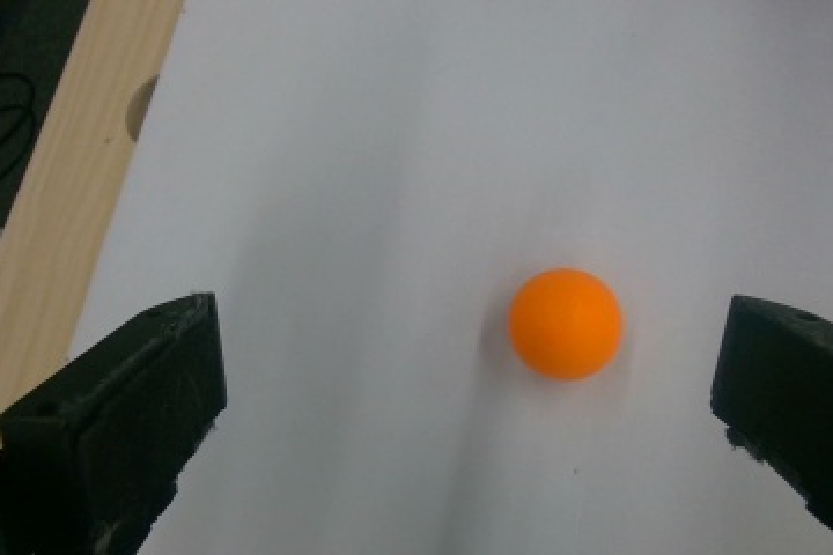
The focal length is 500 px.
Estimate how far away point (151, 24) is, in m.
0.32
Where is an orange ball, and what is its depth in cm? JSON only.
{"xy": [565, 313], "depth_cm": 16.9}
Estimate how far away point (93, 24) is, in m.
0.33
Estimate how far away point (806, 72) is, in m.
0.20
